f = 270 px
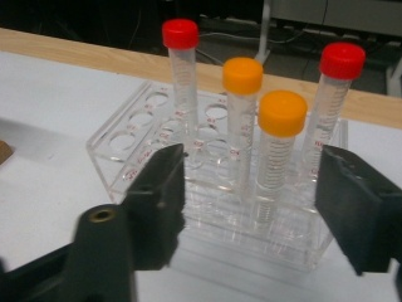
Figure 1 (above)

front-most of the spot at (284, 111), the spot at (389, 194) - The spot at (389, 194)
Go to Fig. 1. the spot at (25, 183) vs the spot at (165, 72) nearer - The spot at (25, 183)
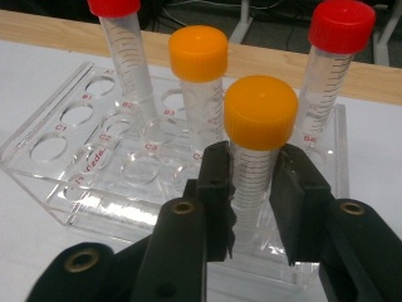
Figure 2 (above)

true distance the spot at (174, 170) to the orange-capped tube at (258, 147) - 2.7 inches
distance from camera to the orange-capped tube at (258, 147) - 2.5 inches
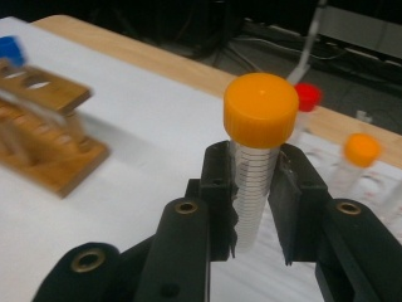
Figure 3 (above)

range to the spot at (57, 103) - 9.1 inches
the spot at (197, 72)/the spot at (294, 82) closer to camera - The spot at (197, 72)
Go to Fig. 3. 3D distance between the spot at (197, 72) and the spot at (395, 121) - 52.8 inches
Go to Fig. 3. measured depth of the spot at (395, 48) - 52.0 inches
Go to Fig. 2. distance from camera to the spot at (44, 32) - 15.3 inches
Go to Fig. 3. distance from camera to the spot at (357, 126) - 15.2 inches
